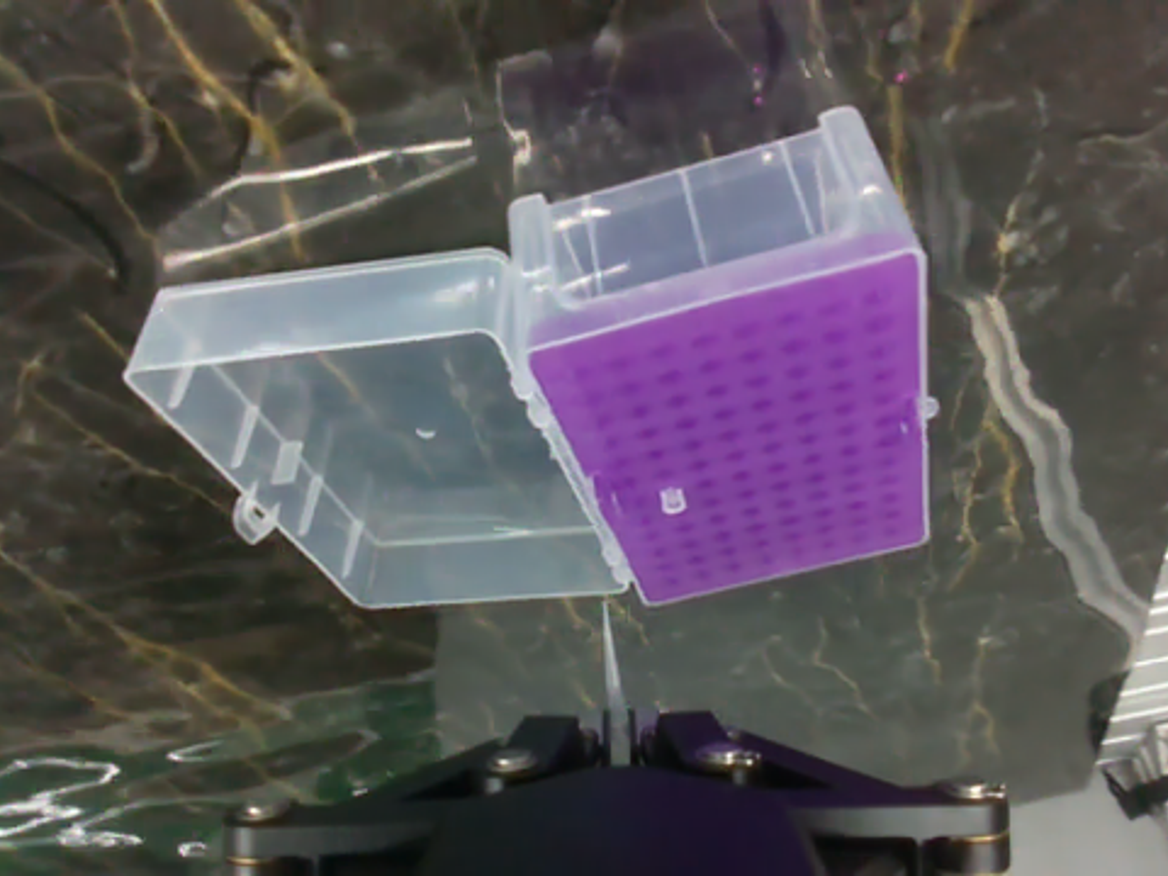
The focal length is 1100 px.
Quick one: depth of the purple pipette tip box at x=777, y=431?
25.4 cm
